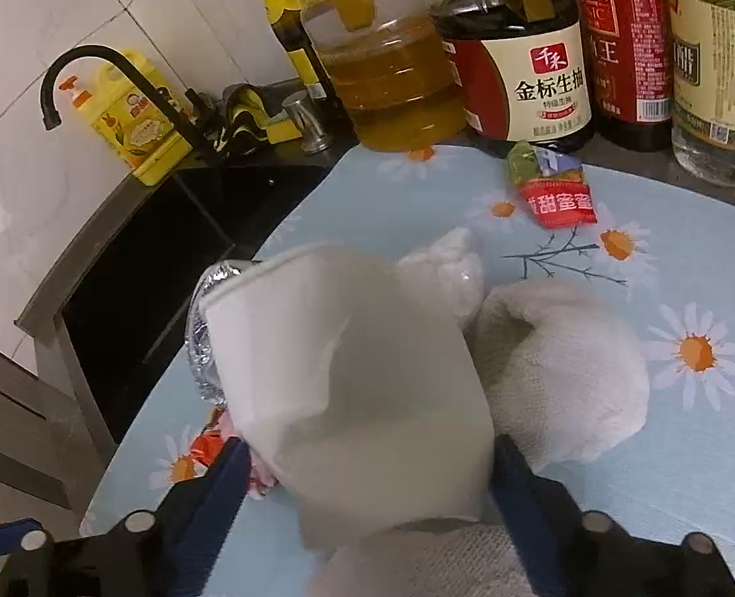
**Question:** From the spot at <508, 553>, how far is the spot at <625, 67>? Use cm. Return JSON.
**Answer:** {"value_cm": 26.5}

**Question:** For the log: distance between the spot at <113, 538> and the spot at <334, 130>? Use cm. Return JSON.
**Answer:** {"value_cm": 38.9}

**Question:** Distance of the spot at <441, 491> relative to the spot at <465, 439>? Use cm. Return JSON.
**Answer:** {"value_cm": 1.6}

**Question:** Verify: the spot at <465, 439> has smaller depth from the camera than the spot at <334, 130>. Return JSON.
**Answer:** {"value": true}

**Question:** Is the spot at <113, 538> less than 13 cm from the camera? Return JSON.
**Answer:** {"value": true}

